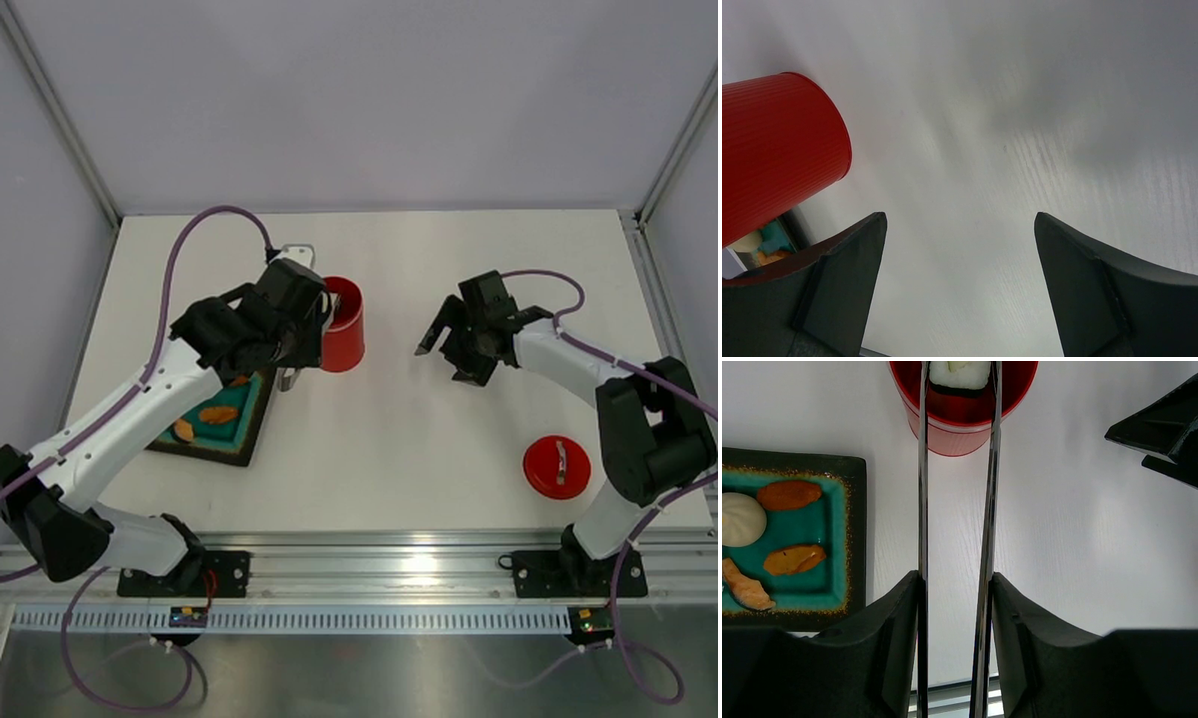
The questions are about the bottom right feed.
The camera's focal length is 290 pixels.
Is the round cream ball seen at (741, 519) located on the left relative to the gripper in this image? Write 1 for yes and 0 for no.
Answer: 1
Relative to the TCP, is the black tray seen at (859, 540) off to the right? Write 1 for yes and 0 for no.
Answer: 0
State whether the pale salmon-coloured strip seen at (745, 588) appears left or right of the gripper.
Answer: left
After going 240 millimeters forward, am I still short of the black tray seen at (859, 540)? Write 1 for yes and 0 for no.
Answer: 0
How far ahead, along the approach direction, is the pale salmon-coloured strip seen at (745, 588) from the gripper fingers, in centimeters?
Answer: 8.9
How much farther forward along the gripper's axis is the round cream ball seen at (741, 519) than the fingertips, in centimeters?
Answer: 12.9
